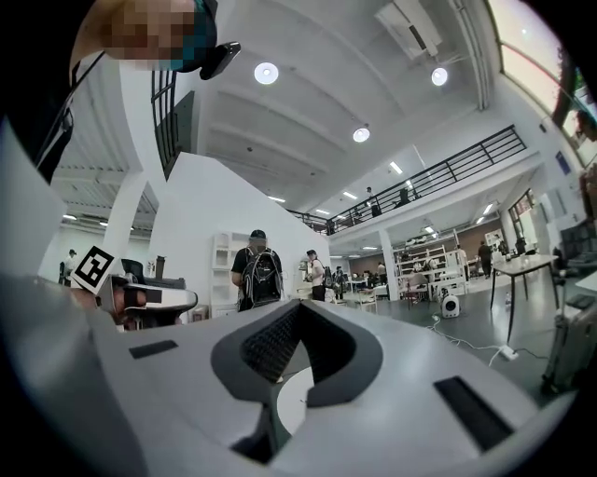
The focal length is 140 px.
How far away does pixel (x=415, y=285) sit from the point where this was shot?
Approximately 3.098 m.
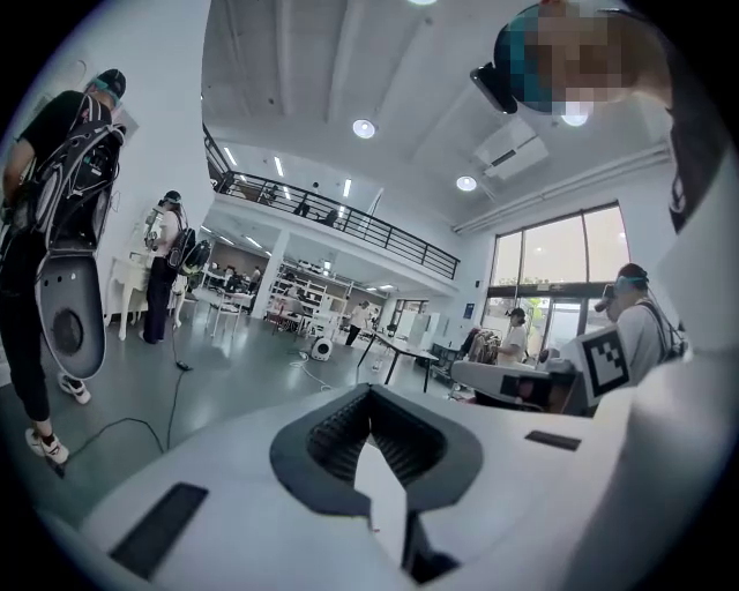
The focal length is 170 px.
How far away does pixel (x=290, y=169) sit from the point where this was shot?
Approximately 5.879 m.
